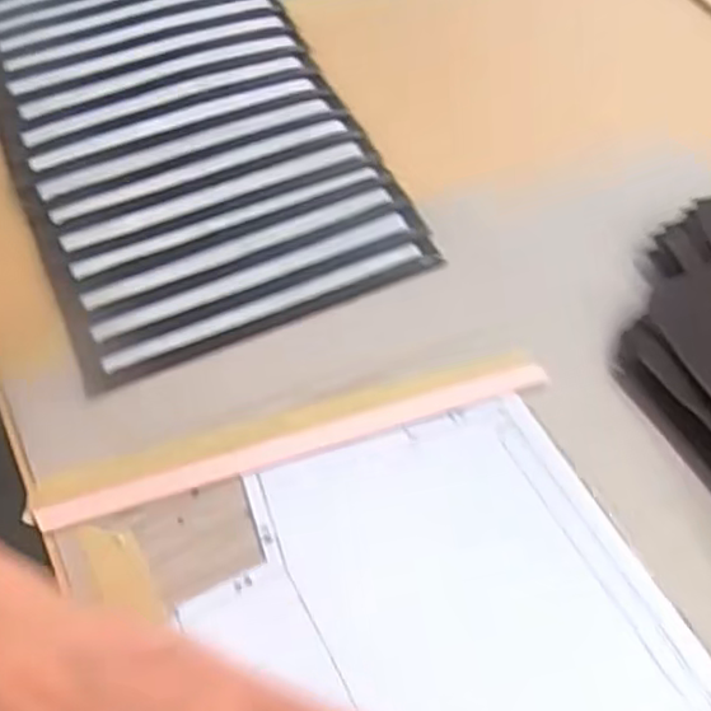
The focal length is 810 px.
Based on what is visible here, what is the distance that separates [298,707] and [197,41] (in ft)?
1.150

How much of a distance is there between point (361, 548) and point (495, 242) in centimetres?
16.5

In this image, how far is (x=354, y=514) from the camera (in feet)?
1.054

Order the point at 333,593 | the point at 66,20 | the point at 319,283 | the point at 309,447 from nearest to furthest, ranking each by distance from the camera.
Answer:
1. the point at 333,593
2. the point at 309,447
3. the point at 319,283
4. the point at 66,20

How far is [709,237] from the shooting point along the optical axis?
0.381 meters

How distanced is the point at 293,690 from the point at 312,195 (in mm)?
233

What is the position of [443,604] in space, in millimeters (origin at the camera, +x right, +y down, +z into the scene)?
(33, 92, 302)

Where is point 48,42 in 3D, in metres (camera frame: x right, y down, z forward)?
(-0.171, -0.175, 0.452)

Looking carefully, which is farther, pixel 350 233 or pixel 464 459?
pixel 350 233

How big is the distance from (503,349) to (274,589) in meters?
0.145

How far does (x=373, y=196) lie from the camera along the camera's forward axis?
406 mm

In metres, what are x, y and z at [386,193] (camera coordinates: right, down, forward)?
(0.016, -0.082, 0.409)

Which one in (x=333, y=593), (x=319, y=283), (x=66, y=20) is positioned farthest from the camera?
(x=66, y=20)

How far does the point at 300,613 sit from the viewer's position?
299mm

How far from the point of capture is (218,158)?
1.357 ft

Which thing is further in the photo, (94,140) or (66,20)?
(66,20)

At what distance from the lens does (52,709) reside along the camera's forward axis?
0.793 feet

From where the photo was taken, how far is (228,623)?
11.60 inches

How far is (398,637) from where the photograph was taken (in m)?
0.296

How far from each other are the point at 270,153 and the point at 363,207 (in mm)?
60

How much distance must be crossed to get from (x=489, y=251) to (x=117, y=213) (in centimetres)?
18.0

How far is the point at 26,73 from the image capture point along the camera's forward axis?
43.8cm

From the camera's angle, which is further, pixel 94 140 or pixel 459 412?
pixel 94 140
